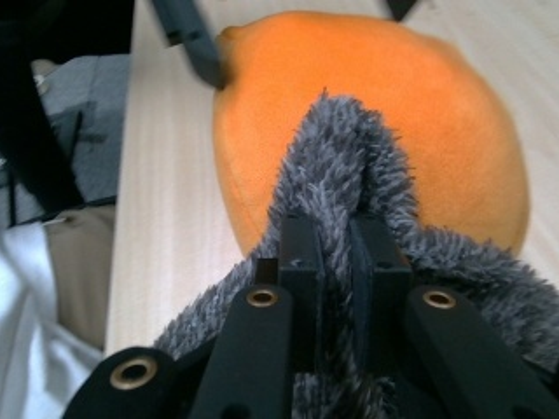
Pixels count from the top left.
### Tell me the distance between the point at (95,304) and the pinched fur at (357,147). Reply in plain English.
approx 270 millimeters

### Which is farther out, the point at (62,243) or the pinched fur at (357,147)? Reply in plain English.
That would be the point at (62,243).

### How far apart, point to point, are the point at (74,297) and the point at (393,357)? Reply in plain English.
Around 288 millimeters.

